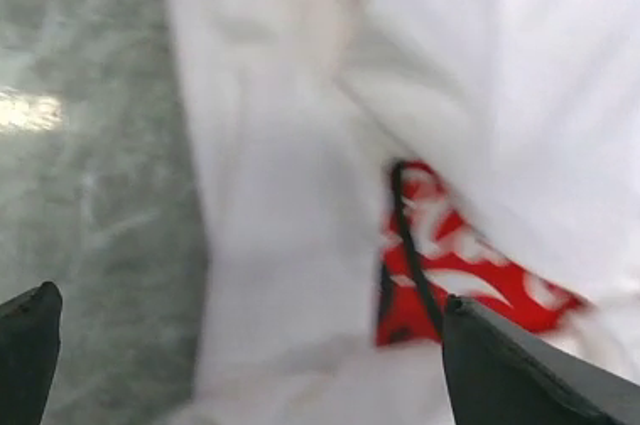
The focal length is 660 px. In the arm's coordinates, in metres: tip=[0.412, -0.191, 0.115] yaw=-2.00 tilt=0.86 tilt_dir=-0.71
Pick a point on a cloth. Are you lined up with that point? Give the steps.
Cloth: at (554, 12)
Going straight down, the gripper lands at: (181, 258)
Error right in the image ~ 0.154 m
Error up in the image ~ 0.100 m
Image right, in the arm's axes = (cos(yaw), sin(yaw)) = (cos(-2.00), sin(-2.00)) = (-0.416, -0.909)
Image up, in the arm's axes = (-sin(yaw), cos(yaw)) = (0.909, -0.416)
Move = error right * image right + error up * image up = 0.154 * (-0.416, -0.909) + 0.100 * (0.909, -0.416) = (0.027, -0.182) m
New position = tip + move = (0.412, -0.191) + (0.027, -0.182) = (0.439, -0.373) m
Length of the move = sqrt(0.027**2 + (-0.182)**2) = 0.184 m
Lined up (within 0.02 m)? 0.184 >= 0.02, so no
